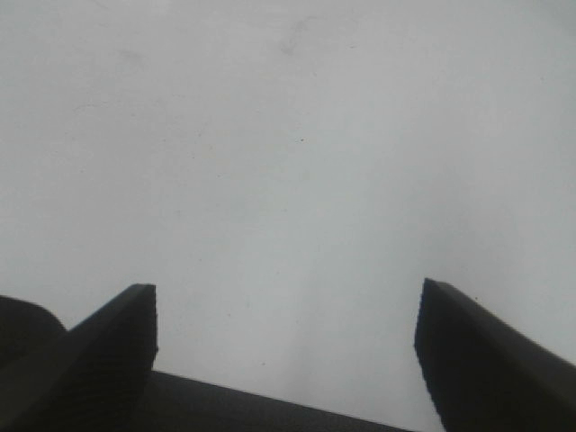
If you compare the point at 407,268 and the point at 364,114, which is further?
the point at 364,114

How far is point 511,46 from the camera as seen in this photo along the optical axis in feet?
1.547

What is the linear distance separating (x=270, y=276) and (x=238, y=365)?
0.069 m

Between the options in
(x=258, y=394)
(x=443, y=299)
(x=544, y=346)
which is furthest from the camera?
(x=544, y=346)

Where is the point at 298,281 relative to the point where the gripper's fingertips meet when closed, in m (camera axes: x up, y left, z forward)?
(-0.034, -0.008, 0.236)

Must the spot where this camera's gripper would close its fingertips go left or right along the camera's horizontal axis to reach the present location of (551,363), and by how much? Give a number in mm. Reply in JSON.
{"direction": "right", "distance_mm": 46}

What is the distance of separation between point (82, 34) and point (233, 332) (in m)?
0.298

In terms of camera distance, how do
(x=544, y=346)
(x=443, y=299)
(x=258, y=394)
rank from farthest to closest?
(x=544, y=346), (x=258, y=394), (x=443, y=299)

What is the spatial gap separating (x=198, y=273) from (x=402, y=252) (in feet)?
0.552

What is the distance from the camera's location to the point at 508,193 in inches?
16.14

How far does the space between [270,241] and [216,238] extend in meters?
0.044

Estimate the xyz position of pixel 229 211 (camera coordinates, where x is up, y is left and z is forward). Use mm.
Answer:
(-10, 48, 370)

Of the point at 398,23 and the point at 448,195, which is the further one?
the point at 398,23

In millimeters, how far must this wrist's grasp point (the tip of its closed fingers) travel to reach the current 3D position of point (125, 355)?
42

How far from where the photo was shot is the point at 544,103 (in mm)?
452

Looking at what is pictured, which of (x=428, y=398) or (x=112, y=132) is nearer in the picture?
(x=428, y=398)

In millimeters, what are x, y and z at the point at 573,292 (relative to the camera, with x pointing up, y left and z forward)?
(-80, -243, 385)

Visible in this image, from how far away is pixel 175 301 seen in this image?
0.341 metres

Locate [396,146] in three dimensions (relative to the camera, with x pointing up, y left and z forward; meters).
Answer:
(0.048, -0.099, 0.411)

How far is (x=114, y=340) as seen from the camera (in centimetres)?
9.2

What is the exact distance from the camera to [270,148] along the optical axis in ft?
1.294

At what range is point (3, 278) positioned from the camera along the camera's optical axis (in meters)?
0.334

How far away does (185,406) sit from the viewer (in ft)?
1.020

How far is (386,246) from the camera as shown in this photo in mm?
376

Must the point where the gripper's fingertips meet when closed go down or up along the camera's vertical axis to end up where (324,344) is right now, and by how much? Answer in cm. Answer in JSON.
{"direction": "down", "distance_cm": 7.9}

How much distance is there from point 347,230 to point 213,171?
124 millimetres

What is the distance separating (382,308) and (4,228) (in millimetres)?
299
